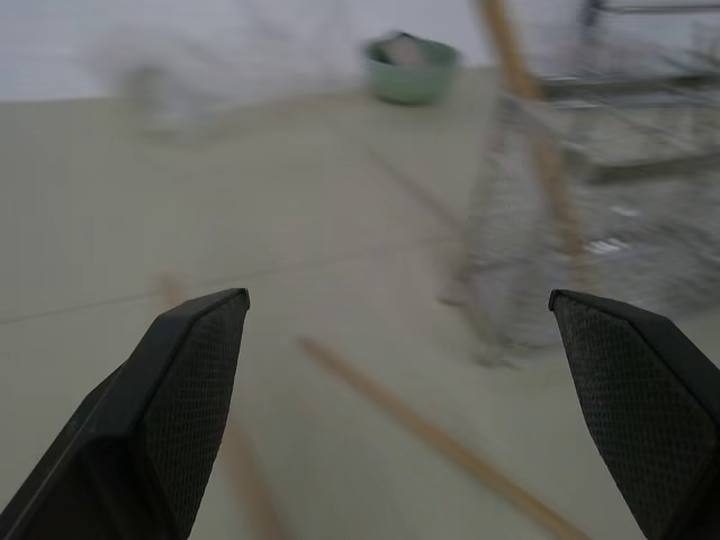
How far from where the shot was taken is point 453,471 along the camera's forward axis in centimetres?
22.1

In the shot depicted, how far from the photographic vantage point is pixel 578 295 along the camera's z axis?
0.096 metres

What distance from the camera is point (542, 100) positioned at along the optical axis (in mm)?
208

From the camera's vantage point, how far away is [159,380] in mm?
62

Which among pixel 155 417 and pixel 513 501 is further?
pixel 513 501

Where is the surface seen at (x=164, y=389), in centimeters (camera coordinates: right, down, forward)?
(-2.7, 1.6, 6.1)

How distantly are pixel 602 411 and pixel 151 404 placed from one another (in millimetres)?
77

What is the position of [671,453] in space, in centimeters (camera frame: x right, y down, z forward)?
(4.5, 2.7, 6.4)

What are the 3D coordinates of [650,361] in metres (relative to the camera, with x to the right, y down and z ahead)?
(0.045, 0.014, 0.069)

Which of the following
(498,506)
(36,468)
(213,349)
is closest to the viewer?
(36,468)

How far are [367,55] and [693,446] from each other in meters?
0.647

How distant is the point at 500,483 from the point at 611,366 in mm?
161

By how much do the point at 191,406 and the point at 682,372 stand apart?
7.4 centimetres

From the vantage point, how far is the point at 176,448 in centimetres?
6.4

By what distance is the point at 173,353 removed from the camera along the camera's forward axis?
67 mm

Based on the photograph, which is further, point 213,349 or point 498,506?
point 498,506

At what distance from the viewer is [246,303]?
0.102m

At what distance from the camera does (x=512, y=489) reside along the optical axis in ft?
0.689

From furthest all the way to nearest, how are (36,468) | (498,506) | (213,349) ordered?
(498,506) → (213,349) → (36,468)

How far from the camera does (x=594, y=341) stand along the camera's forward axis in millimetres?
86

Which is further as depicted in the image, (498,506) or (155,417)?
(498,506)
